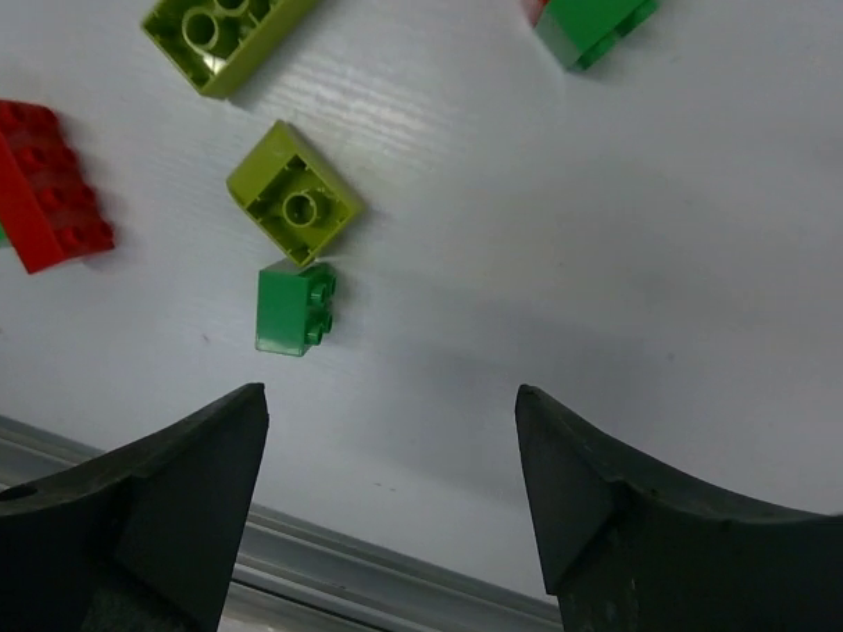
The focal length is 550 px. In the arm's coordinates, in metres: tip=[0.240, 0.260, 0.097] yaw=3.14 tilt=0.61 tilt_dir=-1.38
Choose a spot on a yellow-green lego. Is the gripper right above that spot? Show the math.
Yellow-green lego: pixel (285, 186)
Where the gripper would land: (425, 321)
Gap right in the picture ≈ -0.051 m
Gap up in the picture ≈ 0.055 m
Picture right, in the arm's axes = (cos(yaw), sin(yaw)) = (cos(3.14), sin(3.14)) = (-1.000, 0.002)
Picture up, in the arm's axes = (-sin(yaw), cos(yaw)) = (-0.002, -1.000)
Move = gap right × picture right + gap up × picture up = -0.051 × (-1.000, 0.002) + 0.055 × (-0.002, -1.000) = (0.051, -0.055) m
New position = tip + move = (0.240, 0.260) + (0.051, -0.055) = (0.291, 0.205) m
Distance to move = √(0.051² + (-0.055)²) = 0.075 m
Lined up (within 0.02 m)? 0.075 ≥ 0.02, so no
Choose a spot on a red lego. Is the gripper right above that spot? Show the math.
Red lego: pixel (20, 159)
Where the gripper would land: (425, 321)
Gap right in the picture ≈ -0.148 m
Gap up in the picture ≈ 0.066 m
Picture right, in the arm's axes = (cos(yaw), sin(yaw)) = (cos(3.14), sin(3.14)) = (-1.000, 0.002)
Picture up, in the arm's axes = (-sin(yaw), cos(yaw)) = (-0.002, -1.000)
Move = gap right × picture right + gap up × picture up = -0.148 × (-1.000, 0.002) + 0.066 × (-0.002, -1.000) = (0.148, -0.066) m
New position = tip + move = (0.240, 0.260) + (0.148, -0.066) = (0.388, 0.194) m
Distance to move = √(0.148² + (-0.066)²) = 0.162 m
Lined up (within 0.02 m)? 0.162 ≥ 0.02, so no
